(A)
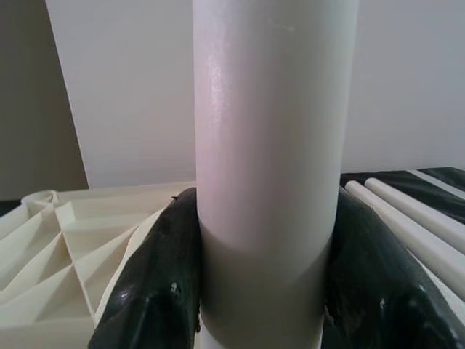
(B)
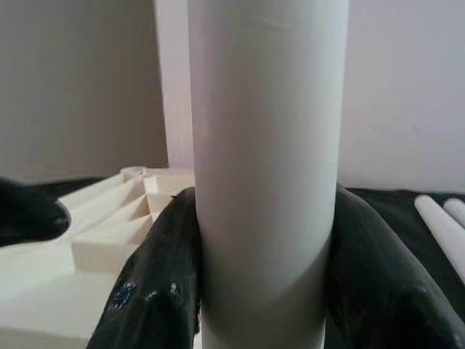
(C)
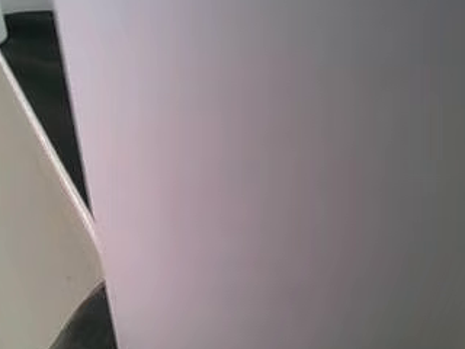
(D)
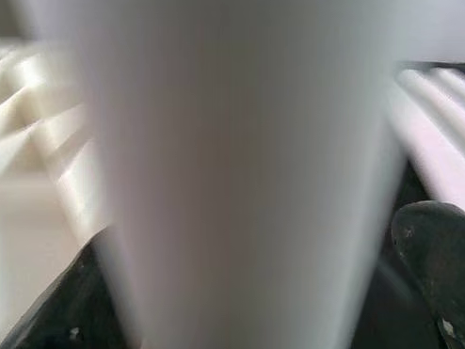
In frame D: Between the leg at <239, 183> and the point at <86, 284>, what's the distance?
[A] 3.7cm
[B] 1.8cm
A
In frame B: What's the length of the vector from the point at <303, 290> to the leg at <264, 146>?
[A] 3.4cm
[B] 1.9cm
A
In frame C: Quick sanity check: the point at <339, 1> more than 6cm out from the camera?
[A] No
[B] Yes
A
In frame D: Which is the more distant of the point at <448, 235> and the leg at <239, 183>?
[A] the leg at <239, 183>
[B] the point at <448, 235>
B
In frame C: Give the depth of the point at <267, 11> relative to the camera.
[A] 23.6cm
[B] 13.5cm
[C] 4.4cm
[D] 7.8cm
C
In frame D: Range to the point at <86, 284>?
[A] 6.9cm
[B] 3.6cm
A
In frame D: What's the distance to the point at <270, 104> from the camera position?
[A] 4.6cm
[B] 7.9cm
A
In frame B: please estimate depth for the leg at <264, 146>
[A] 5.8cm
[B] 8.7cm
A
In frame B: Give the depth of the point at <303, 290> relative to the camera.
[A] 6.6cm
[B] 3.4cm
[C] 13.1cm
A
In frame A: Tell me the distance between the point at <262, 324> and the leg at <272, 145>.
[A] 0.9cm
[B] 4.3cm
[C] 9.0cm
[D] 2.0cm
B
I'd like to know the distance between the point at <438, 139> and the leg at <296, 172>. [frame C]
1.2cm
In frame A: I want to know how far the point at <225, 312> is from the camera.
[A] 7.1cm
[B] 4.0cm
A
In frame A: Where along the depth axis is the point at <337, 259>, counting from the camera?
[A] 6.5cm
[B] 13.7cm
A
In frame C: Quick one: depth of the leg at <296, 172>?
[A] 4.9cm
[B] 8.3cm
A
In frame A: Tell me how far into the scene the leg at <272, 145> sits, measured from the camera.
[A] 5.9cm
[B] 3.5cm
A
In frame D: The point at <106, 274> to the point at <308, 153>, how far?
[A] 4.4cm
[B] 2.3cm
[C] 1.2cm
A
